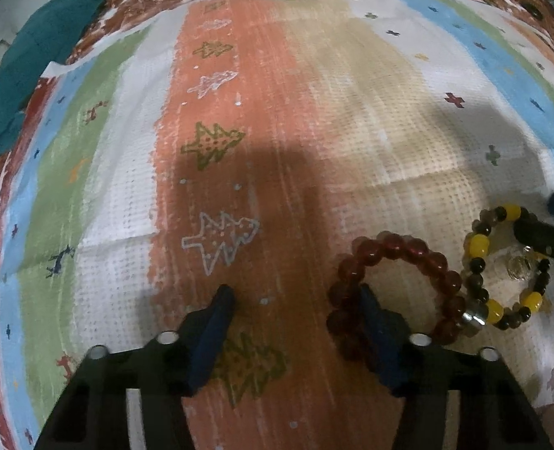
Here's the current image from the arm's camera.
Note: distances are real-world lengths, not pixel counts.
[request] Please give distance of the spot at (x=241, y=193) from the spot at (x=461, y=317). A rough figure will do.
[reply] 13 cm
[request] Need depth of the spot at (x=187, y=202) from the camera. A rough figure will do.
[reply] 14 cm
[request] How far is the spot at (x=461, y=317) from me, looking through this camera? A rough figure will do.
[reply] 9 cm
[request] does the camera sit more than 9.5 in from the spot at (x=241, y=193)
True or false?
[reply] false
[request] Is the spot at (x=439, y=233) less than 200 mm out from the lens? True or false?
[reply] true
